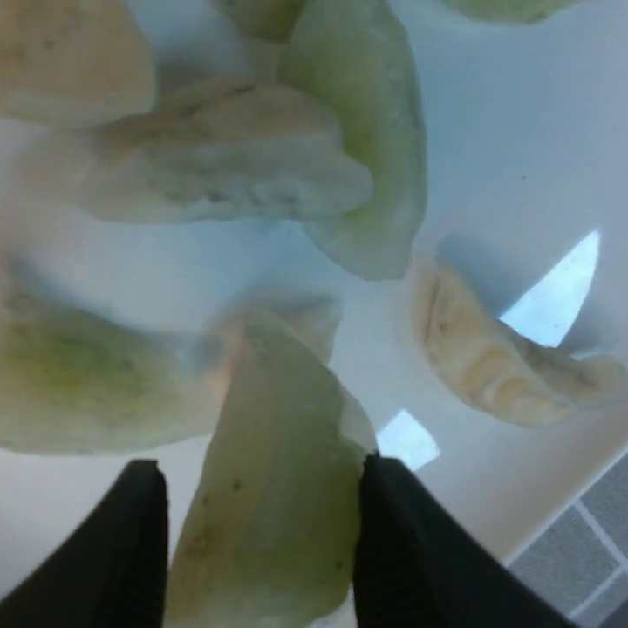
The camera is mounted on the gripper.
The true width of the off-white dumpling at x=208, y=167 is 2.7 cm.
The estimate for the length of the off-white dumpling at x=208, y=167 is 6.3 cm.
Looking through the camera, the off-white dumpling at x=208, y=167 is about 15.0 cm away.
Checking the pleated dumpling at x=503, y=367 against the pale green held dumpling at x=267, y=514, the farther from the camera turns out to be the pleated dumpling.
